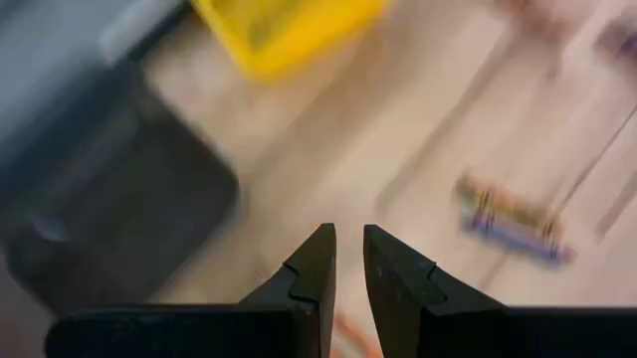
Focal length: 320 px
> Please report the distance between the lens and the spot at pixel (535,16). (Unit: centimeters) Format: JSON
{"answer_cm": 30.5}
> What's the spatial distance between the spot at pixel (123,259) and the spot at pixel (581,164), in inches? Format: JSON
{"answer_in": 16.0}
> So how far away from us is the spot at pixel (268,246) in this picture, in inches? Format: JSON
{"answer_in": 10.6}
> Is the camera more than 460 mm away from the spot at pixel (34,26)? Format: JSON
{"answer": false}
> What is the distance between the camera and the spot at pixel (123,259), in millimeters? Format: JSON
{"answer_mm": 261}
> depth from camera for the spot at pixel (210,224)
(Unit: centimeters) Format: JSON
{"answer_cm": 26.7}
